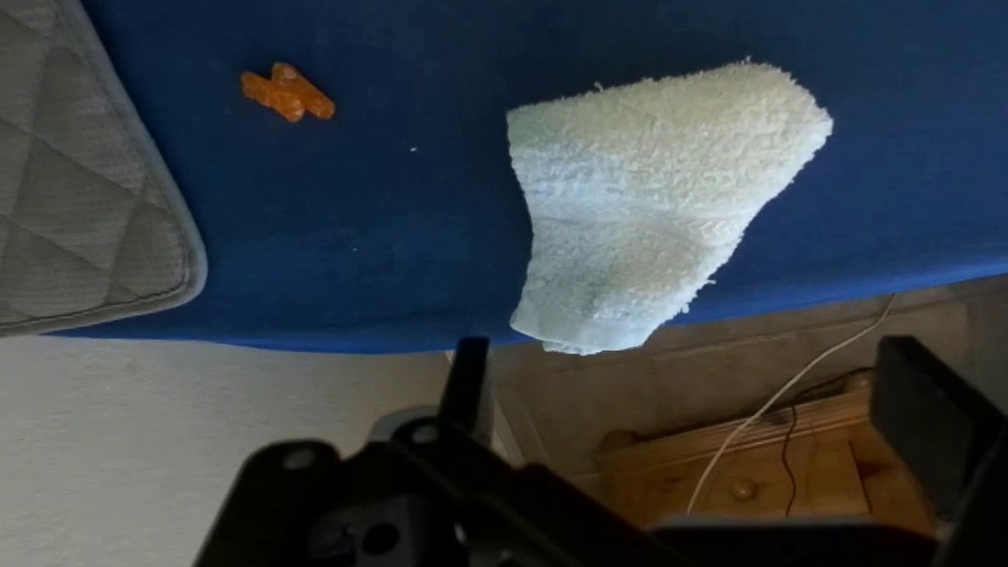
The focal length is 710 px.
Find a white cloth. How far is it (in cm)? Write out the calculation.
Pixel: (635, 202)
Endpoints: (646, 78), (686, 310)
Apparent size = √((686 - 646)² + (310 - 78)²) = 235 px
Physical size ≈ 10.0 cm
Depth = focal length · physical size / apparent size = 710 · 10.0 / 235 = 30.2 cm
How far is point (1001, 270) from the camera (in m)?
0.324
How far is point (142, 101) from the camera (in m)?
0.331
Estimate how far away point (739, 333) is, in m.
1.328
